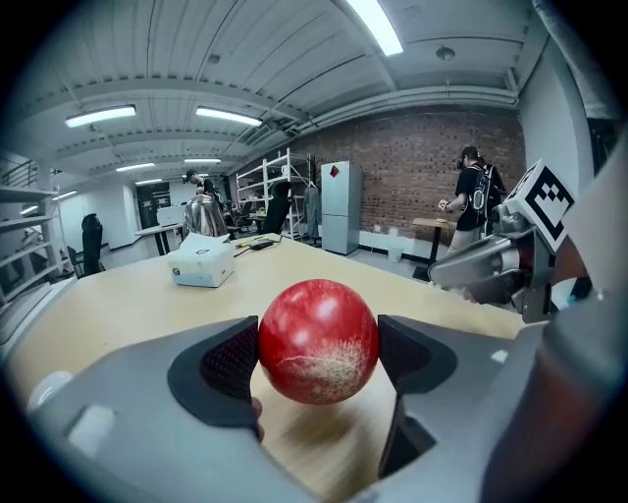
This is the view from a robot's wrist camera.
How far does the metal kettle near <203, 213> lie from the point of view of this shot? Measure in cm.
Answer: I'd say 33.9 centimetres.
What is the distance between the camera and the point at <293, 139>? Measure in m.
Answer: The depth is 3.136 metres.
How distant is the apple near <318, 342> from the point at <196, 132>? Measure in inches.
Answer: They're about 178.0 inches apart.
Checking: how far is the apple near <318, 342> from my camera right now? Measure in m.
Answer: 0.058 metres from the camera.
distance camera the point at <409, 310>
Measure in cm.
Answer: It's about 20.8 centimetres away.
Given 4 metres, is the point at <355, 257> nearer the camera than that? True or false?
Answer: True
